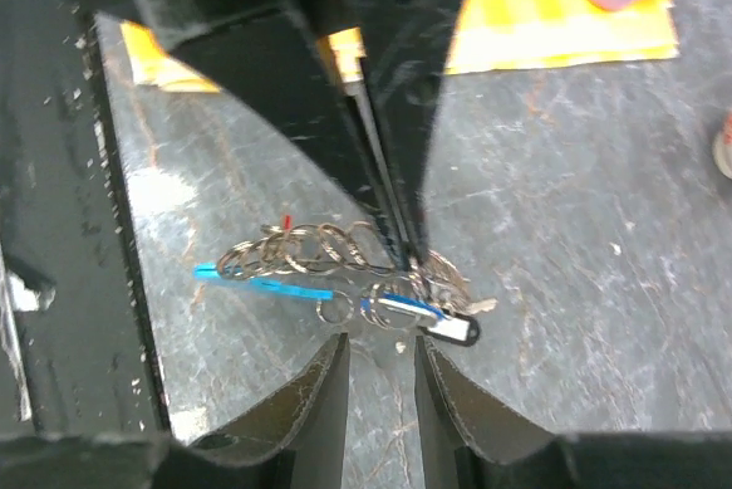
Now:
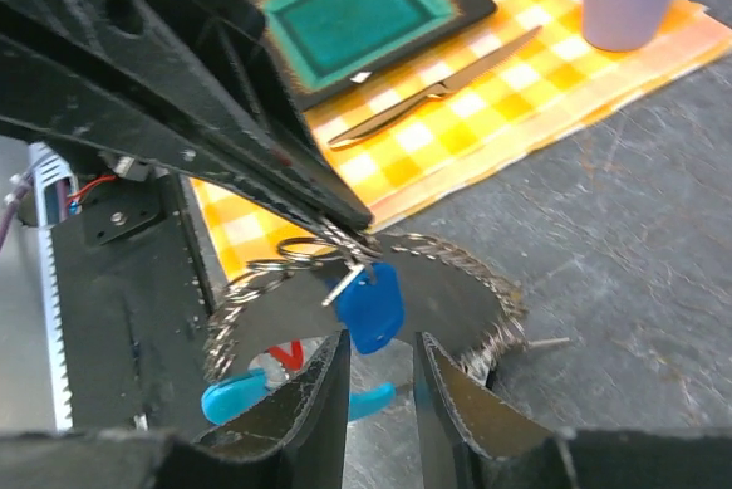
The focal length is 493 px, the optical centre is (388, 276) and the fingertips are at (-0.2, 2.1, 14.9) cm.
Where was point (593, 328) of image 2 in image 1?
[484, 255]
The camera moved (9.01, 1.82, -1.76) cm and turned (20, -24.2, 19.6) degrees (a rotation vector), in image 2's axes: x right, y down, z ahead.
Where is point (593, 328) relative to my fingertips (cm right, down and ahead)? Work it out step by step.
In image 1: (484, 255)
Lens distortion: small
Without the rotation = (484, 255) rotated by (-20, 24.2, -19.6) degrees = (759, 363)
Shift in x = 759 - 593 = 166 px
Pixels from centre = 759 - 388 = 371 px
Depth = (focal length * move right - pixels from centre * move ahead) / shift = (493 * 9.01 - 371 * (-1.76)) / 166 = (4441.93 - (-652.96)) / 166 = 5094.89 / 166 = 30.7 cm
Right of the camera = (x - centre x) * depth / focal length = (593 - 388) * 30.7 / 493 = 12.8 cm
Down from the camera = (y - centre y) * depth / focal length = (328 - 276) * 30.7 / 493 = 3.2 cm
From the fingertips = (right, down, depth) - fingertips = (12.8, 3.2, 30.7) - (-0.2, 2.1, 14.9) = (13.0, 1.1, 15.8) cm
Between the fingers? no
